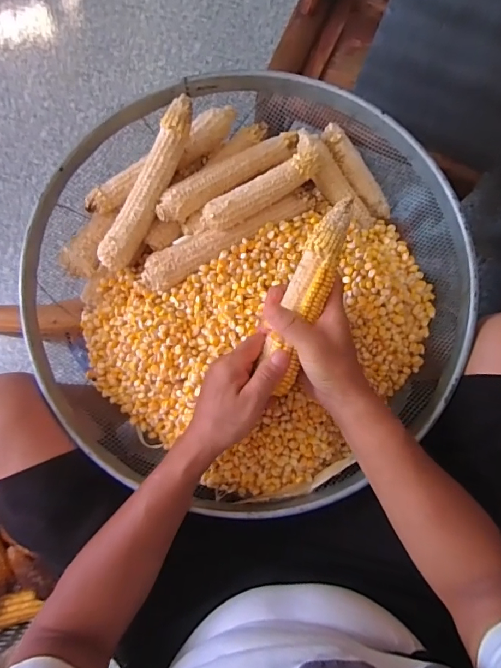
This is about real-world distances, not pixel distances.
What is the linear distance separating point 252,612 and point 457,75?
727mm

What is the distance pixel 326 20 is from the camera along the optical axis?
0.709 metres

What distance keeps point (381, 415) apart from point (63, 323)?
0.440 metres

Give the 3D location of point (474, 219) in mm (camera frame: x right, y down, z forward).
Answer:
(512, -261, 992)

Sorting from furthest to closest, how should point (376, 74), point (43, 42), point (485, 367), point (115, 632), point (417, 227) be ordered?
point (43, 42), point (376, 74), point (417, 227), point (485, 367), point (115, 632)

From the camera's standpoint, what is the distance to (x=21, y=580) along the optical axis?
0.720m

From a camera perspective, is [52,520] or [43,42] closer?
[52,520]

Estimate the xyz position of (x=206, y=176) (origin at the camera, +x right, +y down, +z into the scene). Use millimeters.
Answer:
(-51, -185, 507)

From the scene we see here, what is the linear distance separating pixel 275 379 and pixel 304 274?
108mm

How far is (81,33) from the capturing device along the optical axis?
3.440 ft

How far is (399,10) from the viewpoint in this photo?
61.4cm

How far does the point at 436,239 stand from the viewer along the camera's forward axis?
530 millimetres

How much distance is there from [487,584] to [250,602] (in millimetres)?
212

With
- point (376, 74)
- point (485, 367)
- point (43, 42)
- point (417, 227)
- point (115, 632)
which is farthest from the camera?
point (43, 42)

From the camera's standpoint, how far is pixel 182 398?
50.2 cm

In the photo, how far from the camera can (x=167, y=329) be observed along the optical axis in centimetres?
50.9

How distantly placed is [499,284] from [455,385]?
57.1 centimetres

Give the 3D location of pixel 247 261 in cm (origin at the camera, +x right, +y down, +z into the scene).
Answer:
(-0.4, -8.7, 51.8)

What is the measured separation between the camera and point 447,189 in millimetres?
497

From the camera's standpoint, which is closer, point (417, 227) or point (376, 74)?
point (417, 227)

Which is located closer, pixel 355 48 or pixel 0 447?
pixel 0 447

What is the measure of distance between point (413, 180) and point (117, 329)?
15.84 inches

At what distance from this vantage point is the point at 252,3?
1049mm
